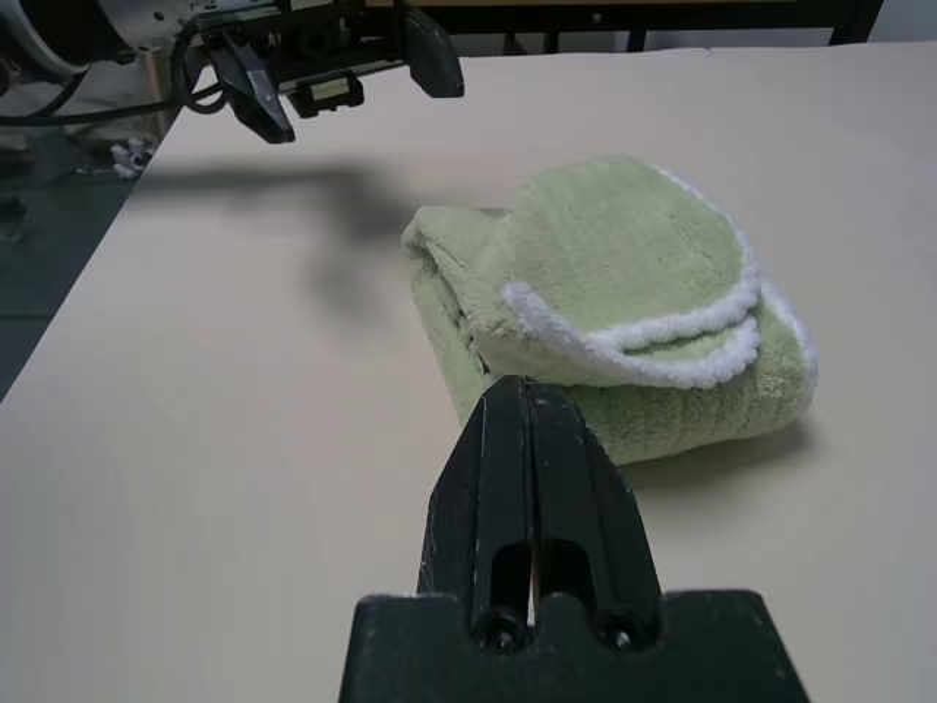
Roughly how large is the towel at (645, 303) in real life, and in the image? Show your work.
True span ≈ 13.3 cm
Endpoints: (436, 356), (762, 275)
Span in the image = √((762 - 436)² + (356 - 275)²) = 336 px
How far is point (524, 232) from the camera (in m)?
0.214
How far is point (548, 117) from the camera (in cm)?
48.8
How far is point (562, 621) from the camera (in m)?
0.063
